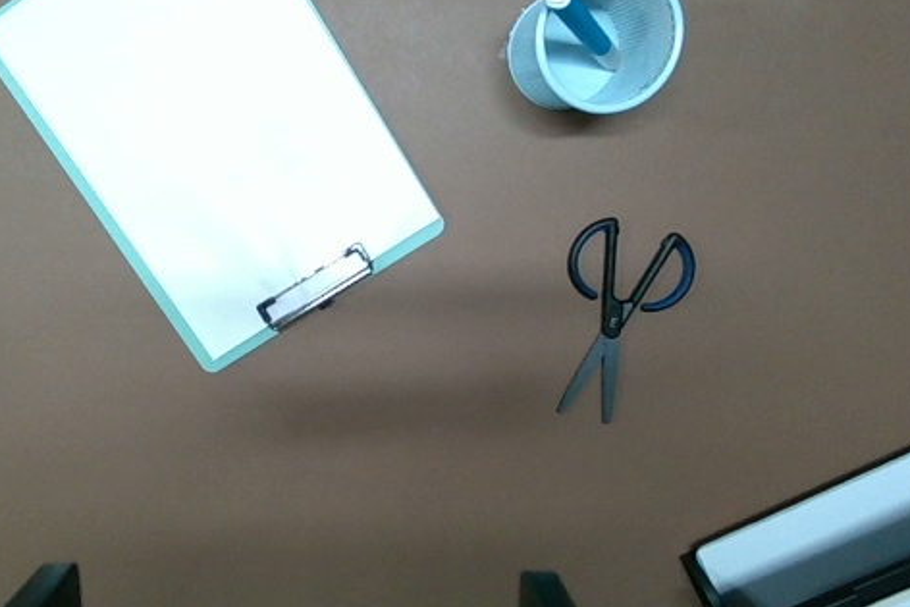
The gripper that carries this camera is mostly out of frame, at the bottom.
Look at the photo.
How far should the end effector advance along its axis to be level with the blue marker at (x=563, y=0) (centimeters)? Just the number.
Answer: 28.9
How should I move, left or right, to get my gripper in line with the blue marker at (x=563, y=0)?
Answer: right
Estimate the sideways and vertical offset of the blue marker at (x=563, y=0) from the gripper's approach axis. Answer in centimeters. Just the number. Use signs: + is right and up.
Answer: (13.4, 21.0)
